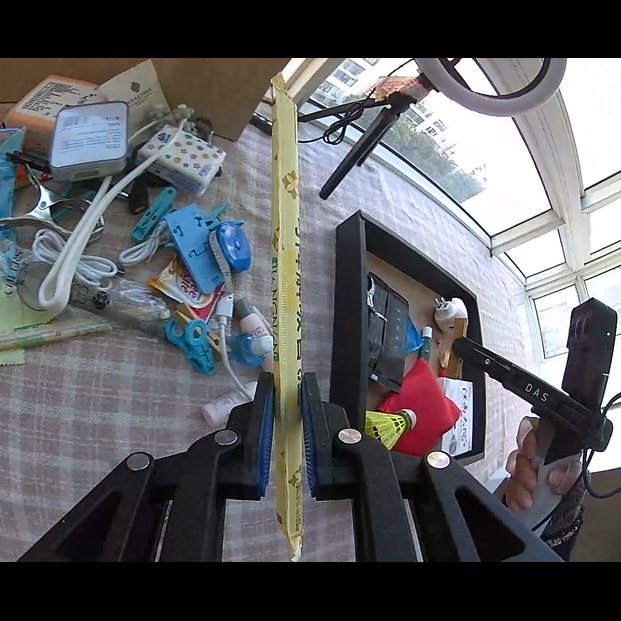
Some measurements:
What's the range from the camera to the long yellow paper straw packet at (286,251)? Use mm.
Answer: 114 mm
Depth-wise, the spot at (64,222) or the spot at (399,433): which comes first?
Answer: the spot at (64,222)
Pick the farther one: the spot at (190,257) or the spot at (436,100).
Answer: the spot at (436,100)
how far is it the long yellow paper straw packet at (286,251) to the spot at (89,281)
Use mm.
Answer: 158 mm
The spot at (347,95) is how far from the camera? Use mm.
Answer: 404 mm
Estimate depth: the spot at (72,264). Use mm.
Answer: 148 mm
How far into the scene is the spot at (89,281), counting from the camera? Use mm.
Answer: 162 mm
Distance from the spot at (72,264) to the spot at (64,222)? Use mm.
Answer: 64 mm
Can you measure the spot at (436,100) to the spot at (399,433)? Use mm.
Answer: 570 mm
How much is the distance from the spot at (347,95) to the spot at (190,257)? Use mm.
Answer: 423 mm
